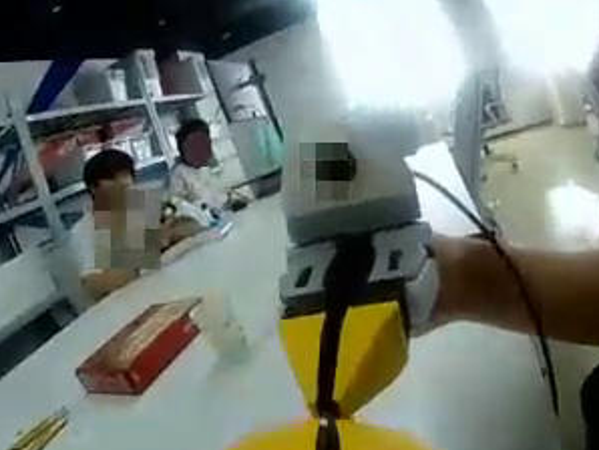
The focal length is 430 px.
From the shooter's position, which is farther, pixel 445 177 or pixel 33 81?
pixel 33 81

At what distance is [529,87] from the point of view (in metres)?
4.28

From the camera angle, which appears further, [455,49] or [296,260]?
[455,49]

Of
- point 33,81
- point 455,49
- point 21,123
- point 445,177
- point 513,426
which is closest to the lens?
point 513,426

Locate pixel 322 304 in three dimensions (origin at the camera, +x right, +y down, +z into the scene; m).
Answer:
(0.011, 0.037, 0.198)

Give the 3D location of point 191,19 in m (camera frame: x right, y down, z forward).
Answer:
(-1.269, -2.326, 4.334)

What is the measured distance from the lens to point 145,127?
373.9 centimetres

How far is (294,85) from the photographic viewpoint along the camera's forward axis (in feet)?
16.58

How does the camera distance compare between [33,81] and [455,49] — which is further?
[455,49]

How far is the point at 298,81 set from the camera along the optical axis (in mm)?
5027

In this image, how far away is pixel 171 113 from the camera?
13.866 feet

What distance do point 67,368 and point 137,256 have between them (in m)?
0.74

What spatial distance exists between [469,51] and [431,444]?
16.374ft

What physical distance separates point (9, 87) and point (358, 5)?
3.86 meters

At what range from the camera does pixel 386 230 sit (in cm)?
23.6

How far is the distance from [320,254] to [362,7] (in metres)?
5.08

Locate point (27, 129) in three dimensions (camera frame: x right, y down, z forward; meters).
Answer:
(-1.755, -0.602, 2.262)

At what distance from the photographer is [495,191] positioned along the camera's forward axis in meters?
3.19

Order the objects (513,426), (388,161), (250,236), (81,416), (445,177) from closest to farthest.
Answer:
(388,161) < (513,426) < (81,416) < (445,177) < (250,236)

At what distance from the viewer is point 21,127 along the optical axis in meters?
2.23

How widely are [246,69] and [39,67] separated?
2.34 metres

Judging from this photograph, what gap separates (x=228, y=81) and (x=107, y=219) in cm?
105.0

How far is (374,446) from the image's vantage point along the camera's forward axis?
3.66 inches
